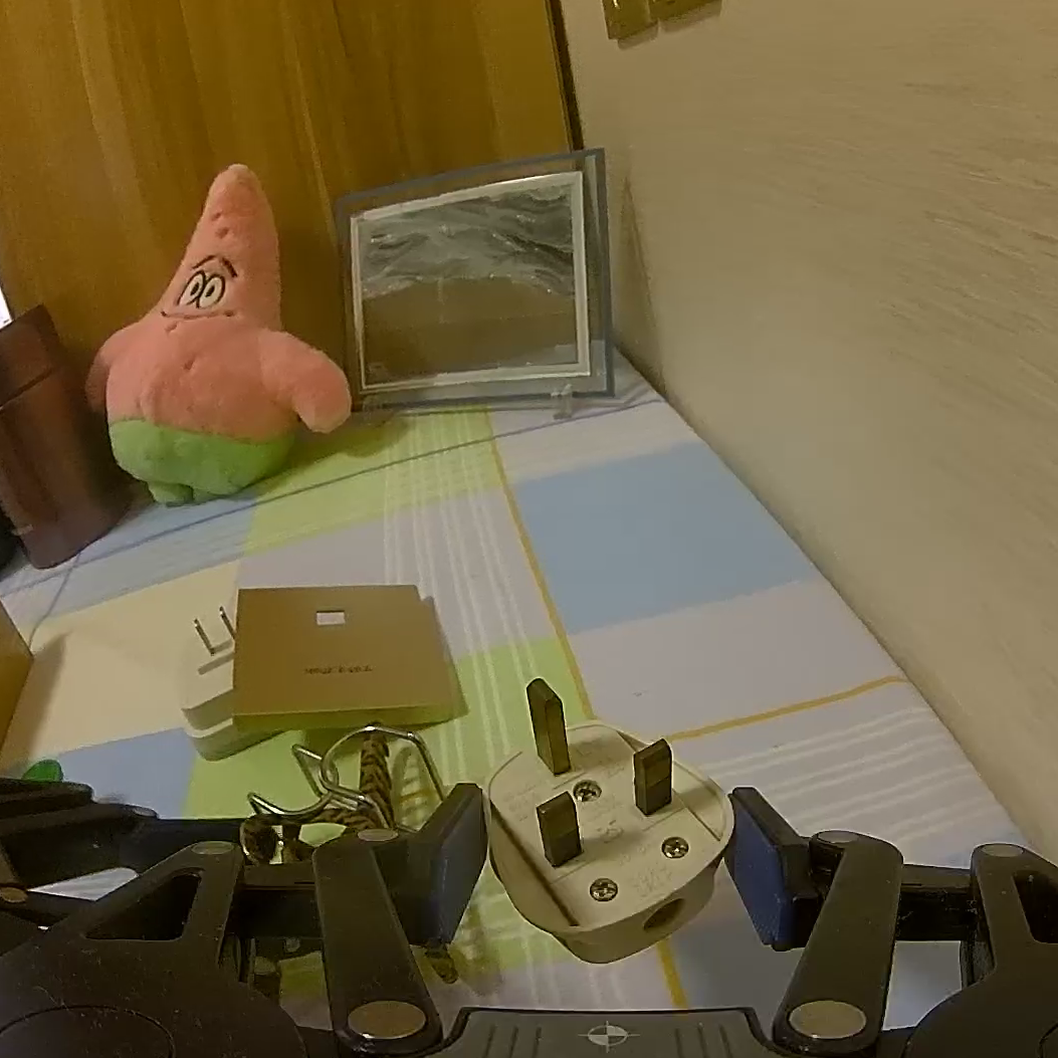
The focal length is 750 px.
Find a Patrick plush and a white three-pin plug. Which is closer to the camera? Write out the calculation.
Patrick plush: pixel (217, 361), depth ≈ 43.6 cm
White three-pin plug: pixel (609, 848), depth ≈ 12.9 cm
Compare the depths: 12.9 < 43.6
Closer to the camera: white three-pin plug
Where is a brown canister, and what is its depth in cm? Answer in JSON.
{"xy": [31, 441], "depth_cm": 43.8}
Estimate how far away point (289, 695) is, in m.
0.28
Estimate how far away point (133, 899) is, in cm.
7.1
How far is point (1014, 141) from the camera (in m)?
0.13
